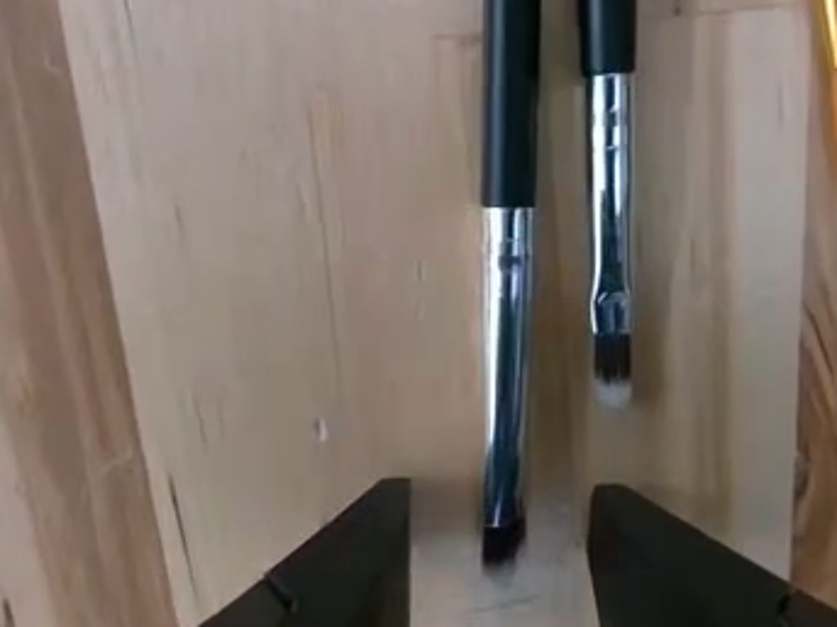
Query: Discarding the one that sits lower in the picture, which of the metal ferrule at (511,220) or the dark handle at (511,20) is kept?
Result: the dark handle
Query: If the photo were read like a map with north at the top, which of the metal ferrule or the dark handle would be further north?
Result: the dark handle
